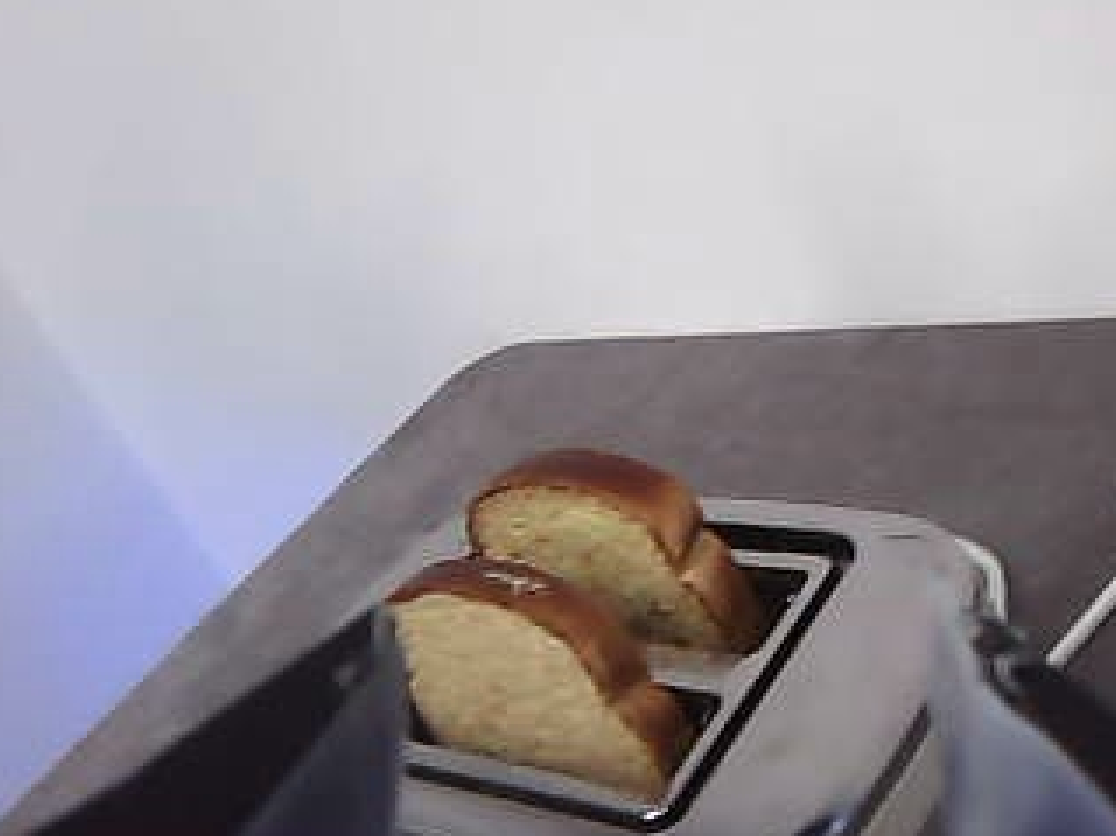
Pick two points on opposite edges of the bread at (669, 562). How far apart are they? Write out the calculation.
Real span ~ 9.9 cm
Endpoints: (502, 476), (761, 609)
Span in the image = sqrt((761 - 502)**2 + (609 - 476)**2) = 291 px
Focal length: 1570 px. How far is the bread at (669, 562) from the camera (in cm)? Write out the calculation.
Distance = focal length * real span / span in the image = 1570 * 9.9 / 291 = 53.4 cm
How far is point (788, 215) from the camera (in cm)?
97.4
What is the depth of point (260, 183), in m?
1.208
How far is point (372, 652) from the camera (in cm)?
11.6
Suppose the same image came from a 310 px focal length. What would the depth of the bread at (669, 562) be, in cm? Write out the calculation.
Distance = focal length * real span / span in the image = 310 * 9.9 / 291 = 10.5 cm
